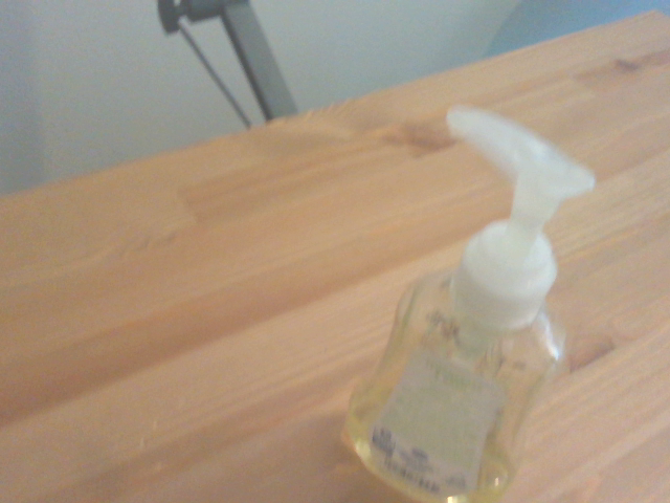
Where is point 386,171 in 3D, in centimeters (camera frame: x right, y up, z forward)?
(3.9, 6.3, 45.2)

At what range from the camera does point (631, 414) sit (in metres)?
0.327

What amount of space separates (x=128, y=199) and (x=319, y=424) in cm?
20.1

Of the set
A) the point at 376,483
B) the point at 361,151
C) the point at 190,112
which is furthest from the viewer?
the point at 190,112

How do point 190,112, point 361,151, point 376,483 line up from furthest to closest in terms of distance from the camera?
point 190,112
point 361,151
point 376,483

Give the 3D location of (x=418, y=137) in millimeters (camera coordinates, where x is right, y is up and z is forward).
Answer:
(66, 93, 484)

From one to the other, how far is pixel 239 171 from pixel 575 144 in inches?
10.12

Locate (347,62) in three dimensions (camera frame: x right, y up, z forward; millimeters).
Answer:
(20, 265, 857)

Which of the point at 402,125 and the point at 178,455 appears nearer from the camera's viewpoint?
the point at 178,455

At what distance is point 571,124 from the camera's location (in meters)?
0.509

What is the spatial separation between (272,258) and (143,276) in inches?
2.97

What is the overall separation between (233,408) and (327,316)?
0.247 ft

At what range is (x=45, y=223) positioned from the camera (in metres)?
0.392

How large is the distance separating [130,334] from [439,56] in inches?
29.71

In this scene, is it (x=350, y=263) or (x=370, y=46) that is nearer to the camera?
(x=350, y=263)

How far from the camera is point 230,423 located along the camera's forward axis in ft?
1.009

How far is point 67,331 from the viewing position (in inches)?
13.30

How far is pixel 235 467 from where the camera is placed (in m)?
0.293

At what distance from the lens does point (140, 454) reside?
0.966ft

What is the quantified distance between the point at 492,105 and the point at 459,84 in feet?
0.123

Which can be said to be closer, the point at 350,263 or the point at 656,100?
the point at 350,263

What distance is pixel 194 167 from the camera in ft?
1.447

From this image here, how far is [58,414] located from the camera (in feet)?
1.001
